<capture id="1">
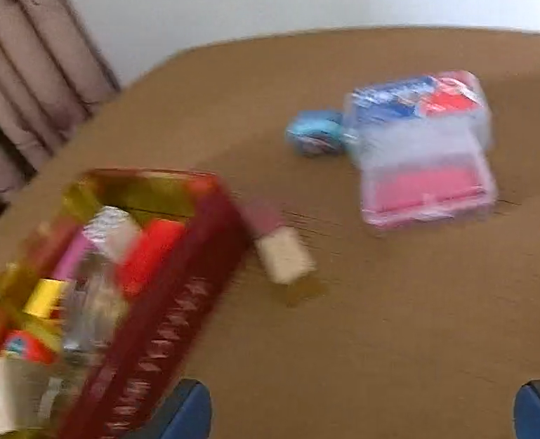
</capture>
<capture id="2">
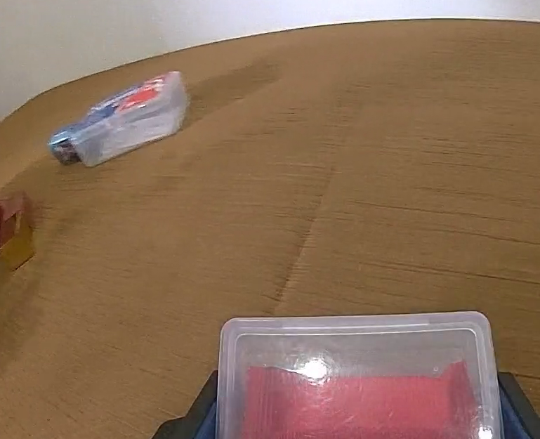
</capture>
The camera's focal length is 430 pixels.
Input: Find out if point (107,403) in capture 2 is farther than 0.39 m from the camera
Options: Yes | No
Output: No
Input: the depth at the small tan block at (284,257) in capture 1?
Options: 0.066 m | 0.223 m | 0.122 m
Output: 0.223 m
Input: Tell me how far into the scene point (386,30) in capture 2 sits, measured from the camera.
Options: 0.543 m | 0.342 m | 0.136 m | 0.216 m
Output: 0.342 m
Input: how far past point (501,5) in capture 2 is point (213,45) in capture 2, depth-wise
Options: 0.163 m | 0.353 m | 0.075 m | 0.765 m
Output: 0.163 m
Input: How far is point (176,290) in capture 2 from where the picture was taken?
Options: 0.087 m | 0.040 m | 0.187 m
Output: 0.187 m
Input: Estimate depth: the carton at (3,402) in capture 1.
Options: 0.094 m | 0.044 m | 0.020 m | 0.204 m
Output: 0.204 m
